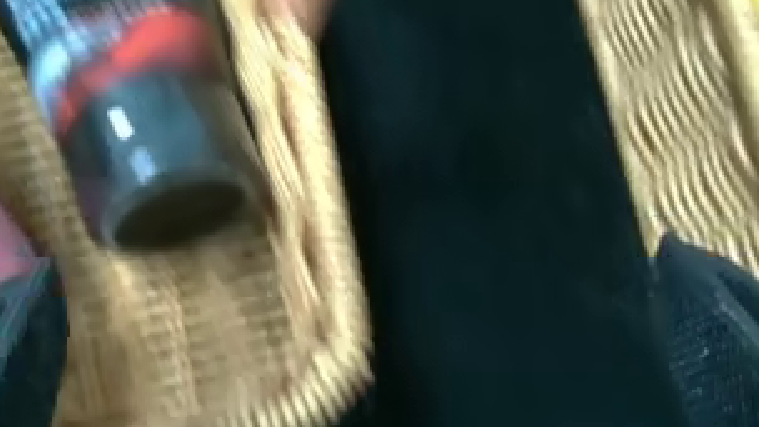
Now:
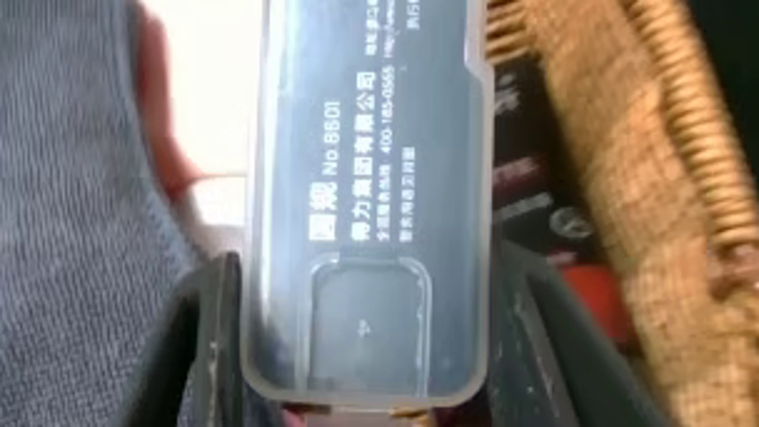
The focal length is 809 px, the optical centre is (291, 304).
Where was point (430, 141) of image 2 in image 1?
out of view
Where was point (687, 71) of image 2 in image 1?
out of view
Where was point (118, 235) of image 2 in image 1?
out of view
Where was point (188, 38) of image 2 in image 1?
out of view
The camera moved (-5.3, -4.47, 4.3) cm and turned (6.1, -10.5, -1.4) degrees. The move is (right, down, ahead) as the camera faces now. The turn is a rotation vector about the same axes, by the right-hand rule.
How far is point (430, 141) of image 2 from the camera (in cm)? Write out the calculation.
In image 1: out of view, so can't triangulate
Depth by eye ≈ 11.2 cm
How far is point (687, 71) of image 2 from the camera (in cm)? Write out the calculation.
In image 1: out of view, so can't triangulate
Depth by eye ≈ 16.5 cm
